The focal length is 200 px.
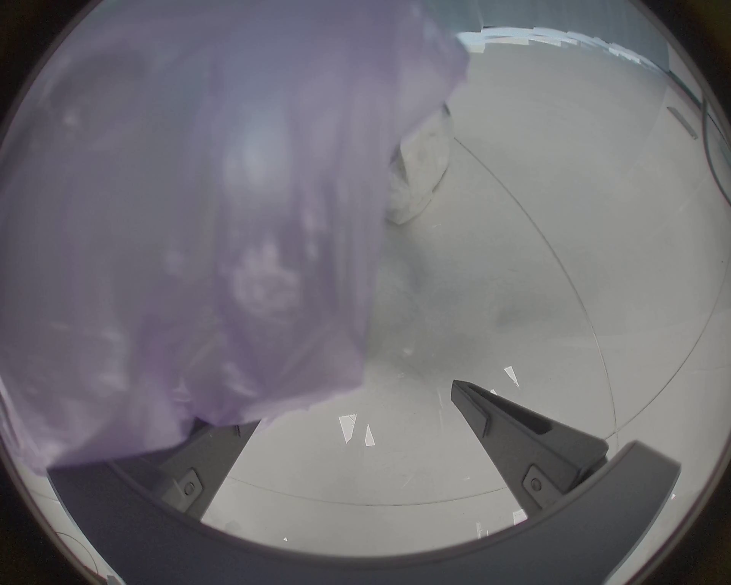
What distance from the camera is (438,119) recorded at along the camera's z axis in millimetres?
124

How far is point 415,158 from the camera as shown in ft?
0.470

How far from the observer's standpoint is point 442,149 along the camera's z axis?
0.148m

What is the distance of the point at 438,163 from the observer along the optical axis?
15.7 cm
